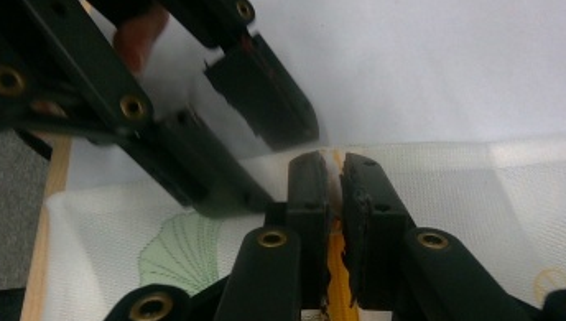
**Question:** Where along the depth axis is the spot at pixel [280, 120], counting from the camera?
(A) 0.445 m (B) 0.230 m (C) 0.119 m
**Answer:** C

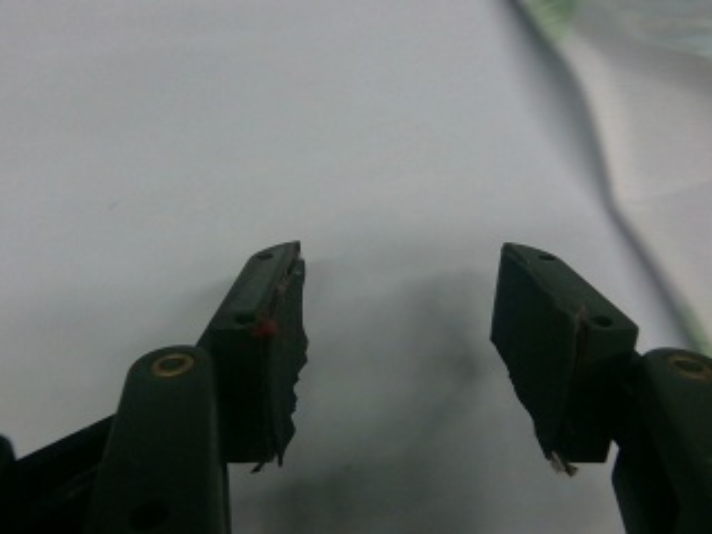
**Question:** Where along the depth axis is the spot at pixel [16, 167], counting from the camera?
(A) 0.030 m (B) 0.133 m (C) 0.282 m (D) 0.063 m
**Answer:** B

